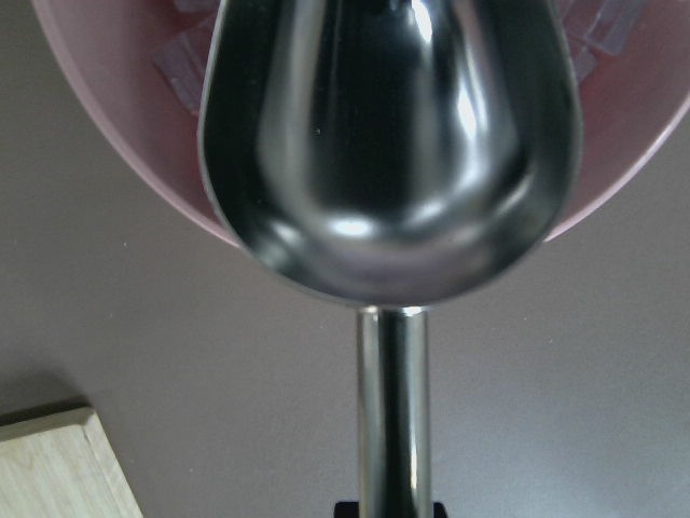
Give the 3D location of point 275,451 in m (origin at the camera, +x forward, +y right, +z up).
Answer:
(0.292, -0.041, -0.114)

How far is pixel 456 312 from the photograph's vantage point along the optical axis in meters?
0.277

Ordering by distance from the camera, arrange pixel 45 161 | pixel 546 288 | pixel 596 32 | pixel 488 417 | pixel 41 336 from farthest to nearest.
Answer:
pixel 488 417 > pixel 546 288 > pixel 41 336 > pixel 45 161 > pixel 596 32

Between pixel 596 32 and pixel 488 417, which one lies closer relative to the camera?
pixel 596 32

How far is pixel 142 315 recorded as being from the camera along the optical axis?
25.6 centimetres

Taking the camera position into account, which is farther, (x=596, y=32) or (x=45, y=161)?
(x=45, y=161)

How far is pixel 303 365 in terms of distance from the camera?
0.276 meters

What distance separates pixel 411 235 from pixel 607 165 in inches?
3.44

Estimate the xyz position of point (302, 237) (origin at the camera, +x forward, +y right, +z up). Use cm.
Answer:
(12.4, -1.1, 0.5)

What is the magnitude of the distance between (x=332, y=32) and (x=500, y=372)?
0.758ft

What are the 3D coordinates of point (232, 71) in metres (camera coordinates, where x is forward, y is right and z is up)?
(0.126, -0.029, 0.047)

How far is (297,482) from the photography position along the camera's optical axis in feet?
0.984

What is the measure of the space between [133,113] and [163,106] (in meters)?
0.017

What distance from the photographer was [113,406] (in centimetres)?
26.9

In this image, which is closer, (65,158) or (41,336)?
(65,158)

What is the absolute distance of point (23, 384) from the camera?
259mm

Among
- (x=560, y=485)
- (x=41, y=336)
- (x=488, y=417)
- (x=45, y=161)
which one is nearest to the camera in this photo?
(x=45, y=161)

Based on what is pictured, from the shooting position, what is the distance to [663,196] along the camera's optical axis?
0.878ft

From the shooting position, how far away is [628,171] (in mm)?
159

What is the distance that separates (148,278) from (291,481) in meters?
0.149

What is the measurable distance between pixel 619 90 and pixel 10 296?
0.929 feet

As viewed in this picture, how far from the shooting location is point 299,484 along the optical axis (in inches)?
11.83

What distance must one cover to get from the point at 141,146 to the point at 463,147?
0.300 feet
